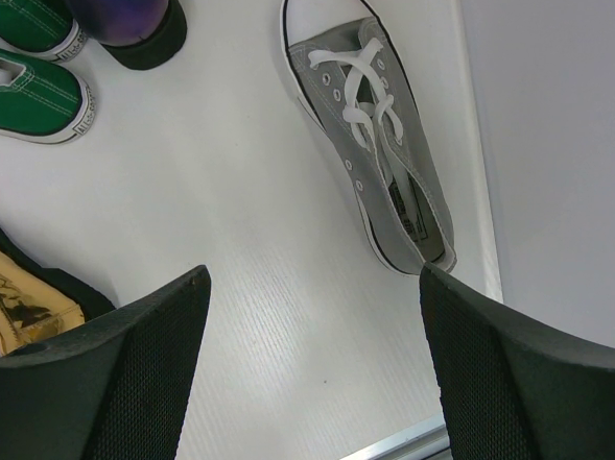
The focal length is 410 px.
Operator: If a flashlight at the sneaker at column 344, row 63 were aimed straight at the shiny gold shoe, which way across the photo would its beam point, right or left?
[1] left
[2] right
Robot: [1] left
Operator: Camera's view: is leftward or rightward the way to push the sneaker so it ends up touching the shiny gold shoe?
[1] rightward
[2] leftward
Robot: [2] leftward
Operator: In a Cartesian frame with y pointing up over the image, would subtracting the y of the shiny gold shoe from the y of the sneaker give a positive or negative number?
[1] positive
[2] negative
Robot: [1] positive
